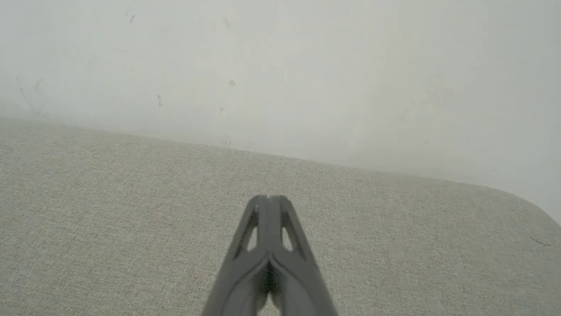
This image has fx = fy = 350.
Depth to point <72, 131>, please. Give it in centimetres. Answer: roughly 46.6 cm
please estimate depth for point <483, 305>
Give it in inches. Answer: roughly 11.4 in
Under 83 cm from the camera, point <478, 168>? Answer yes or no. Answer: yes
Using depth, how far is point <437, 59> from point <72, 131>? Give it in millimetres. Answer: roughly 517 mm
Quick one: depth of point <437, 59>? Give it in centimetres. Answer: roughly 49.8 cm
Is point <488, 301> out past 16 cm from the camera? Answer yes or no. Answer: yes
